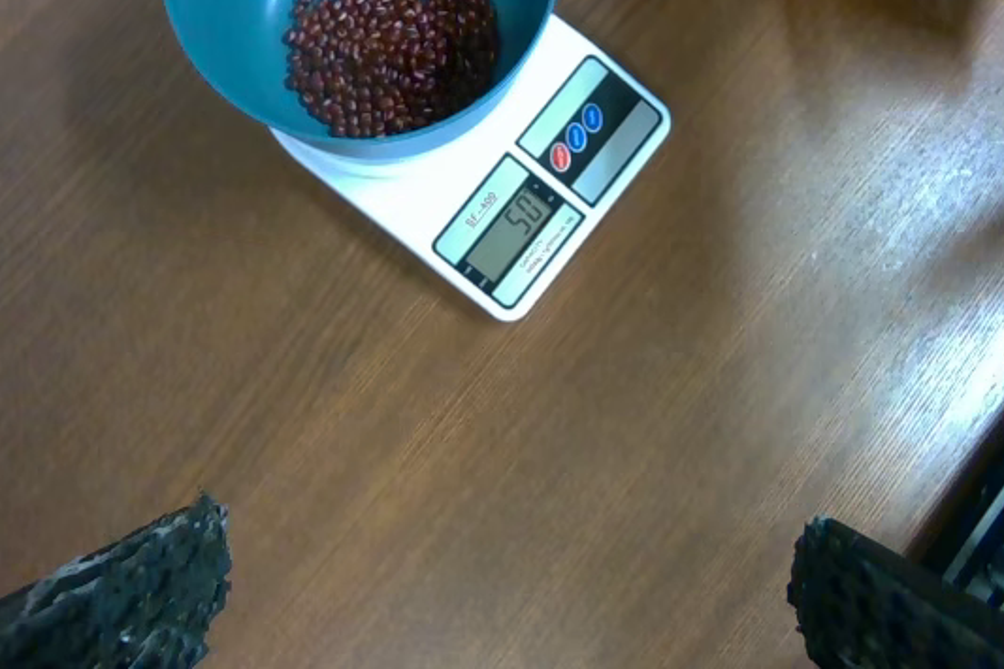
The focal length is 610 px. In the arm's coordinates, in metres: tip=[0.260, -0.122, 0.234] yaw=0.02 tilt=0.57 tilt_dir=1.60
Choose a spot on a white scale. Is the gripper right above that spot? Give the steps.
White scale: at (492, 204)
Spot straight below the gripper: (520, 443)
Error right in the picture ≈ -0.015 m
Error up in the picture ≈ 0.128 m
Picture right, in the arm's axes = (cos(yaw), sin(yaw)) = (cos(0.02), sin(0.02)) = (1.000, 0.020)
Picture up, in the arm's axes = (-sin(yaw), cos(yaw)) = (-0.020, 1.000)
Move = error right × picture right + error up × picture up = -0.015 × (1.000, 0.020) + 0.128 × (-0.020, 1.000) = (-0.018, 0.128) m
Goal = tip + move = (0.260, -0.122) + (-0.018, 0.128) = (0.242, 0.006) m
Distance to move = √((-0.018)² + 0.128²) = 0.129 m
Lined up (within 0.02 m)? 0.129 ≥ 0.02, so no
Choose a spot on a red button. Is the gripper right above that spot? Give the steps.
Red button: at (560, 157)
Spot straight below the gripper: (520, 443)
Error right in the picture ≈ 0.021 m
Error up in the picture ≈ 0.156 m
Picture right, in the arm's axes = (cos(yaw), sin(yaw)) = (cos(0.02), sin(0.02)) = (1.000, 0.020)
Picture up, in the arm's axes = (-sin(yaw), cos(yaw)) = (-0.020, 1.000)
Move = error right × picture right + error up × picture up = 0.021 × (1.000, 0.020) + 0.156 × (-0.020, 1.000) = (0.018, 0.156) m
Goal = tip + move = (0.260, -0.122) + (0.018, 0.156) = (0.278, 0.034) m
Distance to move = √(0.018² + 0.156²) = 0.157 m
Lined up (within 0.02 m)? 0.157 ≥ 0.02, so no
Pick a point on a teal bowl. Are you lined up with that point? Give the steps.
Teal bowl: at (228, 21)
Spot straight below the gripper: (520, 443)
Error right in the picture ≈ -0.137 m
Error up in the picture ≈ 0.197 m
Picture right, in the arm's axes = (cos(yaw), sin(yaw)) = (cos(0.02), sin(0.02)) = (1.000, 0.020)
Picture up, in the arm's axes = (-sin(yaw), cos(yaw)) = (-0.020, 1.000)
Move = error right × picture right + error up × picture up = -0.137 × (1.000, 0.020) + 0.197 × (-0.020, 1.000) = (-0.141, 0.194) m
Goal = tip + move = (0.260, -0.122) + (-0.141, 0.194) = (0.119, 0.072) m
Distance to move = √((-0.141)² + 0.194²) = 0.240 m
Lined up (within 0.02 m)? 0.240 ≥ 0.02, so no
